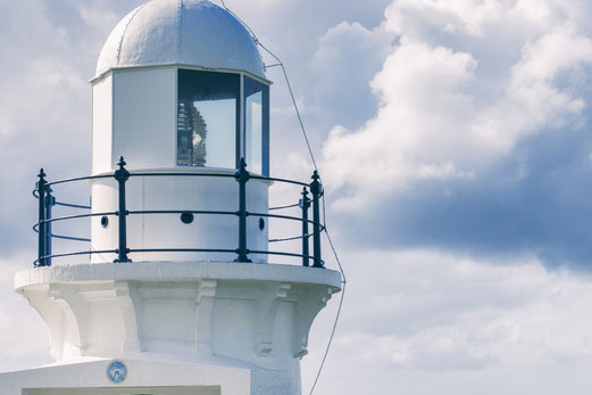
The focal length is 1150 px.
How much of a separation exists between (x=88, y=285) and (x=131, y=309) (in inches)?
18.2

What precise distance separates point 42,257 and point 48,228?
1.07 ft

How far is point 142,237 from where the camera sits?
11087 mm

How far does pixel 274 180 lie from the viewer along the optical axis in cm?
1153

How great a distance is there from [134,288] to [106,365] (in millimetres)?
750

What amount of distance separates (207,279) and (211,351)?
0.72m

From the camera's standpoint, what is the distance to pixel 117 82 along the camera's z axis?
11497 mm

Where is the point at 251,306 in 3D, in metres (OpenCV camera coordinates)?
(-0.43, 1.05, 10.97)

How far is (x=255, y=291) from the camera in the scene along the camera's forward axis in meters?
10.8

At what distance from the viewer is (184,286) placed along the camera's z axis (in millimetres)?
10613

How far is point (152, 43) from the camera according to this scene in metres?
11.4

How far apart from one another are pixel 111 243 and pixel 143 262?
2.73 ft

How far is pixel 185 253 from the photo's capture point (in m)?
11.0

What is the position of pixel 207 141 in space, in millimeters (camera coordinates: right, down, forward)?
(-873, -546, 11395)

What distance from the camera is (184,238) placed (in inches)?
435

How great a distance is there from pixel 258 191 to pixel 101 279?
1967 millimetres

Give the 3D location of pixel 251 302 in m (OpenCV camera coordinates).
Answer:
(-0.42, 1.00, 10.95)

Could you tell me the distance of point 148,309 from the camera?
10.7 metres
